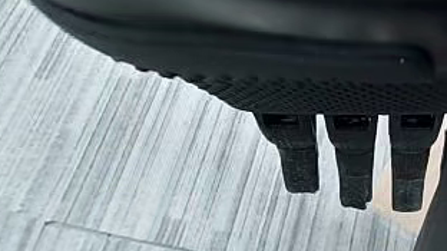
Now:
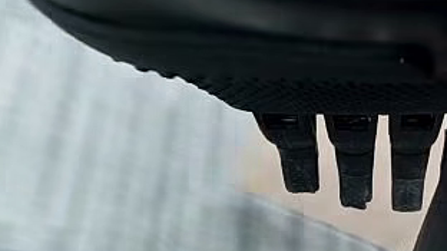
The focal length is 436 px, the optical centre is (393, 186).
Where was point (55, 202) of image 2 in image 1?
[218, 208]
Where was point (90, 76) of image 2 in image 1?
hidden
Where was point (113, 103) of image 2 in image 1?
hidden
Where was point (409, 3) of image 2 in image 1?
on the gripper
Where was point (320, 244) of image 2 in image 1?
out of view
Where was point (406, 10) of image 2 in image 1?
on the gripper
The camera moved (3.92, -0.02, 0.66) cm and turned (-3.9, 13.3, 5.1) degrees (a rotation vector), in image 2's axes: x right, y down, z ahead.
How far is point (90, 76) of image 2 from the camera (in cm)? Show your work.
Match in image 1: hidden, so can't triangulate
Estimated depth: about 67.0 cm
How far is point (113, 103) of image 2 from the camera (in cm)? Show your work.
Match in image 1: hidden, so can't triangulate
Estimated depth: about 67.1 cm
